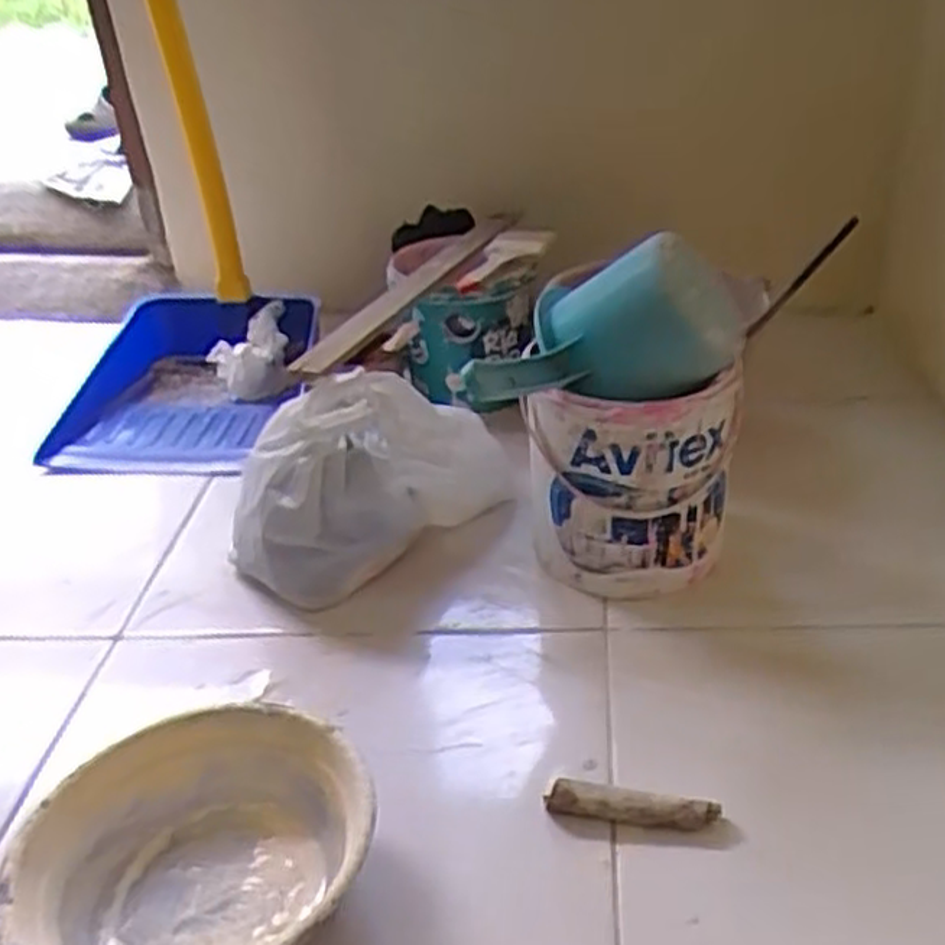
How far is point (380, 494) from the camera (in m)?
0.800
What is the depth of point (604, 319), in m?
0.655
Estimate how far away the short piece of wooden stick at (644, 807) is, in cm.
63.1
